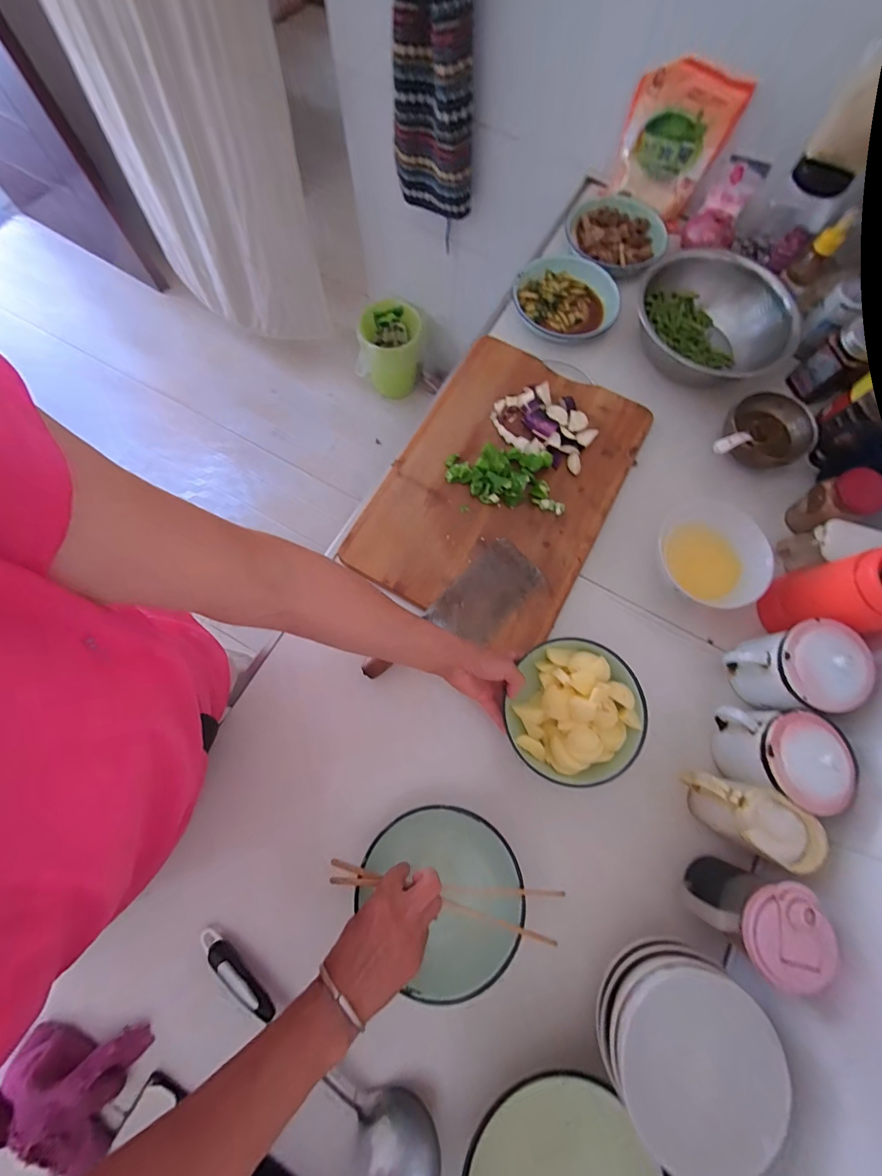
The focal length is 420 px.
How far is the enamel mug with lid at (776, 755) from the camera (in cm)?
49.6
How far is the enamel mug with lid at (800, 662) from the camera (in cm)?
52.4
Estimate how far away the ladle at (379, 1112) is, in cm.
44.5
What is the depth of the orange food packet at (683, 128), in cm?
75.2
